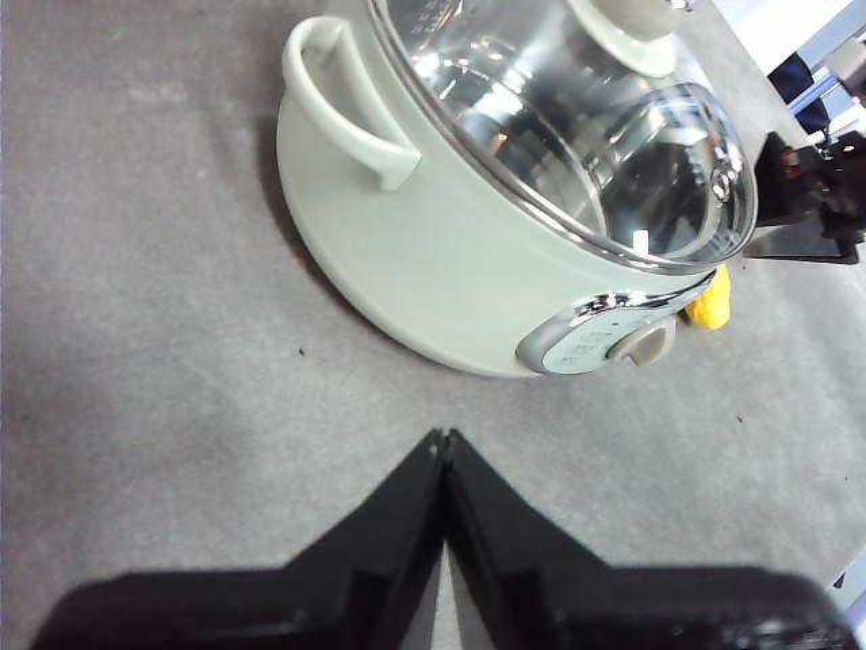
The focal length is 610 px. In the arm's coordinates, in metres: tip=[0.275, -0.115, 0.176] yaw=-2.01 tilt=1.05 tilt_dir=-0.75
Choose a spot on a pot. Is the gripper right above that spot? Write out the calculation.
Pot: pixel (433, 259)
Spot straight below the gripper: (254, 599)
Error right in the picture ≈ 0.034 m
Error up in the picture ≈ 0.127 m
Picture right, in the arm's axes = (cos(yaw), sin(yaw)) = (cos(-2.01), sin(-2.01)) = (-0.425, -0.905)
Picture up, in the arm's axes = (-sin(yaw), cos(yaw)) = (0.905, -0.425)
Move = error right * picture right + error up * picture up = 0.034 * (-0.425, -0.905) + 0.127 * (0.905, -0.425) = (0.100, -0.085) m
Goal = tip + move = (0.275, -0.115) + (0.100, -0.085) = (0.375, -0.200) m
Distance to move = sqrt(0.100^2 + (-0.085)^2) = 0.131 m
Lined up (within 0.02 m)? 0.131 >= 0.02, so no
